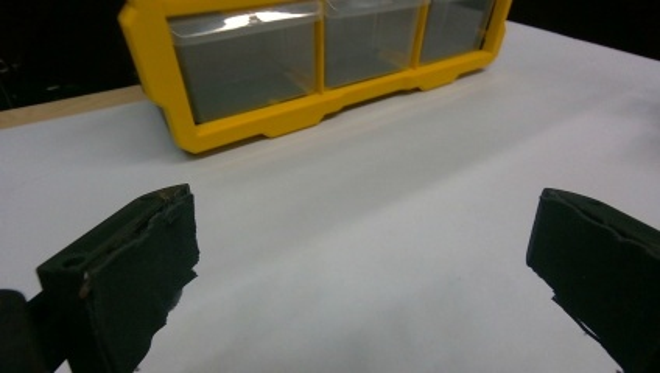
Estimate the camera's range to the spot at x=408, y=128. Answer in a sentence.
Judging by eye, the spot at x=408, y=128 is 324 mm from the camera.
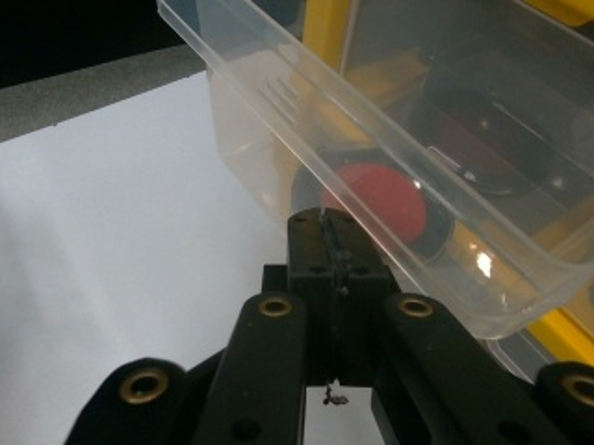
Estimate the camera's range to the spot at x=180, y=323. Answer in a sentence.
Judging by eye, the spot at x=180, y=323 is 250 mm from the camera.
